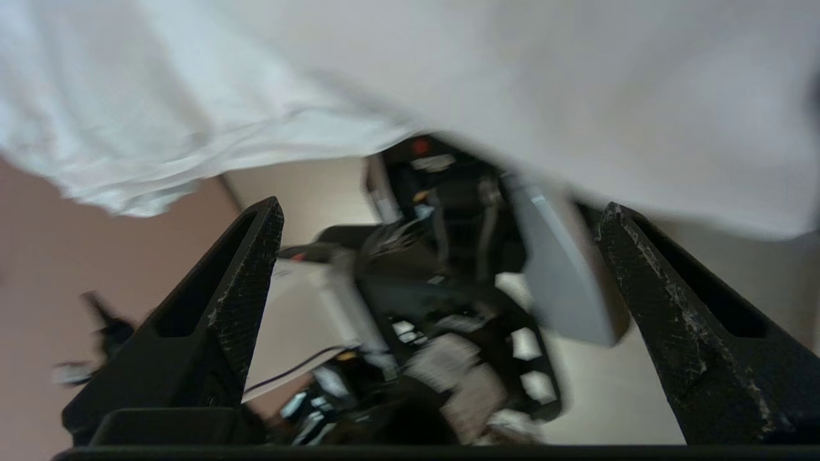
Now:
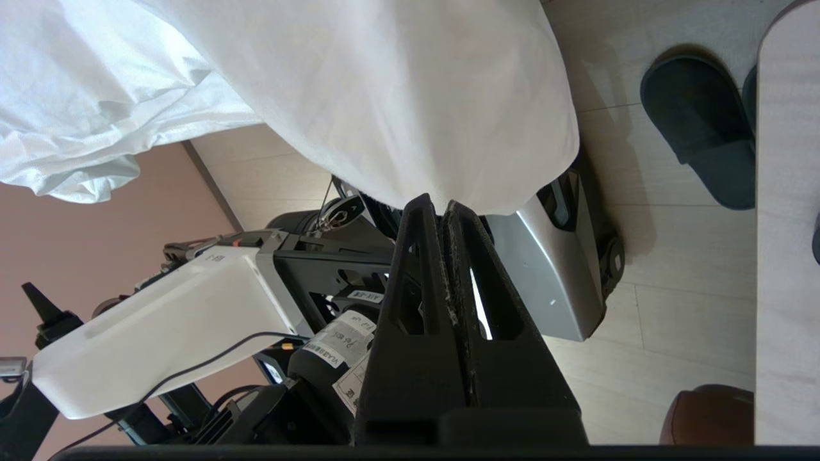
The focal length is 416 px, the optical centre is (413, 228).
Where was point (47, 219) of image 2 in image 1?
[67, 217]
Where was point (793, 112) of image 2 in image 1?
out of view
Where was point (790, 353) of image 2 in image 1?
out of view
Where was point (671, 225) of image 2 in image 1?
[692, 239]
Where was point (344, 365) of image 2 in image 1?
[449, 390]
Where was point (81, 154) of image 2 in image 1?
[160, 177]
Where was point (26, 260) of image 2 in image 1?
[47, 258]
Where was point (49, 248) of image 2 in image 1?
[68, 245]
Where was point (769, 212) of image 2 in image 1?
out of view
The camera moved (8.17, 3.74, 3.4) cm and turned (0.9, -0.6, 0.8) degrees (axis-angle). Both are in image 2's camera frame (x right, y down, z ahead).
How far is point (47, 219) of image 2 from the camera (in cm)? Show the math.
In image 1: (67, 217)
Lens distortion: small
Corrected for the turn = (67, 217) rotated by (-0.9, 0.6, -0.8) degrees = (74, 228)
Disparity in x = 74 - 47 = 27 px
Pixels from centre = 74 - 413 = -339 px
Depth = (focal length · move right - pixels from centre · move ahead) / disparity = (416 · 8.17 - (-339) · 3.4) / 27 = (3398.72 - (-1152.6)) / 27 = 4551.32 / 27 = 168.6 cm
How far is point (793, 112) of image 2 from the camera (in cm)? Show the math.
In image 1: out of view, so can't triangulate
Estimated depth ≈ 20.7 cm
